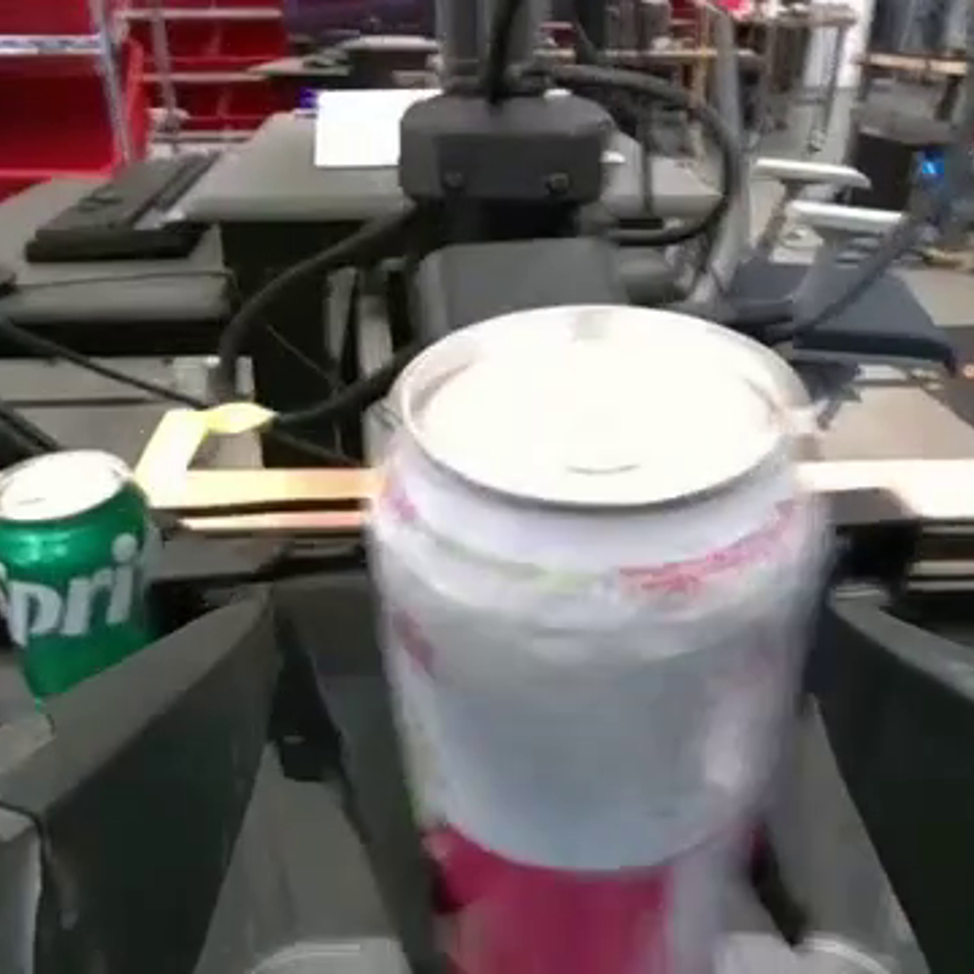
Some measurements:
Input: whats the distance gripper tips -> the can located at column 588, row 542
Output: 1.3 cm
